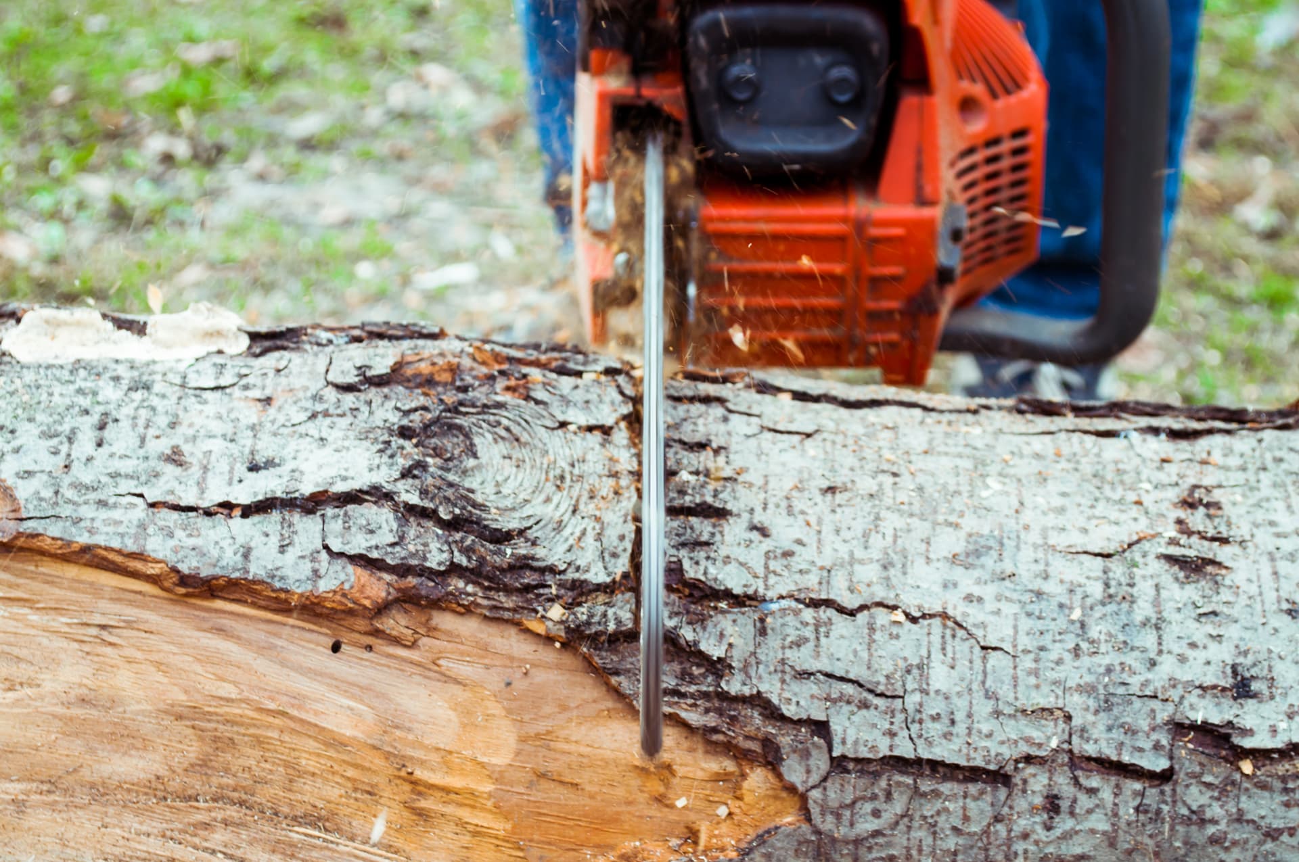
* **straight-line distance the chainsaw guide bar at pixel (651, 458) to the work boot at pixel (1032, 379) (millimetres):** 423
* **further back: the chainsaw guide bar or the work boot:** work boot
